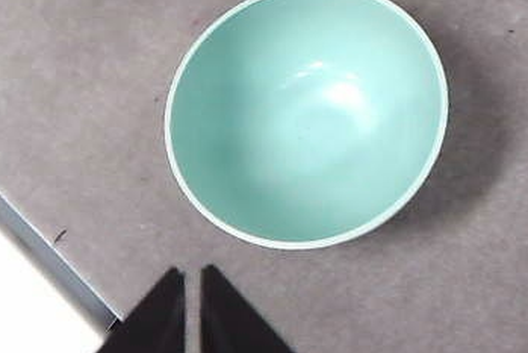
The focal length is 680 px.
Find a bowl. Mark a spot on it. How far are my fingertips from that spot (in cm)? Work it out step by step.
Where the fingertips would meet: pixel (194, 289), depth ≈ 12.3 cm
Bowl: pixel (306, 112), depth ≈ 34.2 cm
Ahead = object depth − fingertip depth = 34.2 − 12.3 = 21.9 cm
Right of the fingertips ≈ 5.8 cm
Down from the fingertips ≈ -3.6 cm
Total distance = √(ahead² + right² + down²) = √(21.9² + 5.8² + (-3.6)²) = 22.9 cm
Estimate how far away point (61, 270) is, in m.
0.367
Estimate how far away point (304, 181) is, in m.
0.329
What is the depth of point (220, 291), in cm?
10.9
